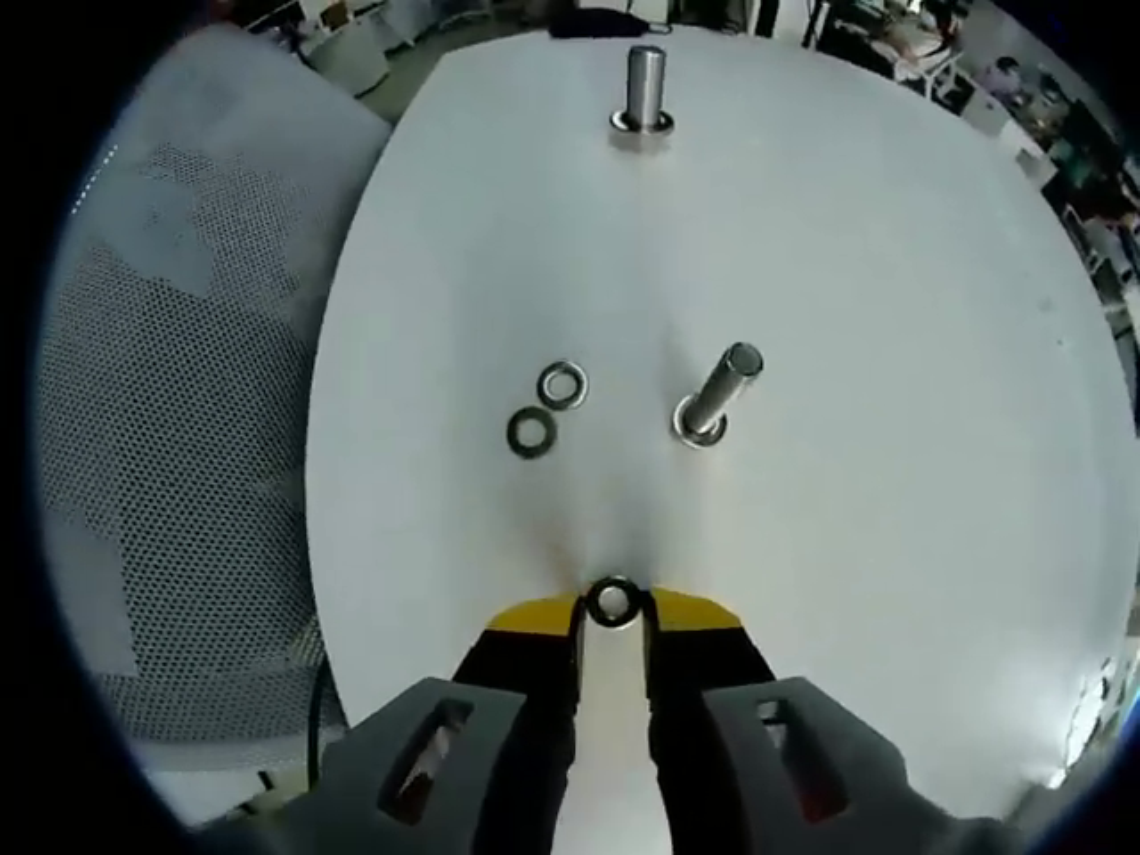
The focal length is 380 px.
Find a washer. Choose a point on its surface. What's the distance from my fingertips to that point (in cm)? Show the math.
Where the fingertips would meet: at (627, 582), depth ≈ 12.8 cm
Washer: at (560, 369), depth ≈ 14.4 cm
Ahead = object depth - fingertip depth = 14.4 - 12.8 = 1.6 cm
Right of the fingertips ≈ -2.5 cm
Down from the fingertips ≈ -7.8 cm
Distance = sqrt(ahead^2 + right^2 + down^2) = sqrt(1.6^2 + (-2.5)^2 + (-7.8)^2) = 8.3 cm
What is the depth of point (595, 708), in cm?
11.4
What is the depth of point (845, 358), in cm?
14.1
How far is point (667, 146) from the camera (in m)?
0.177
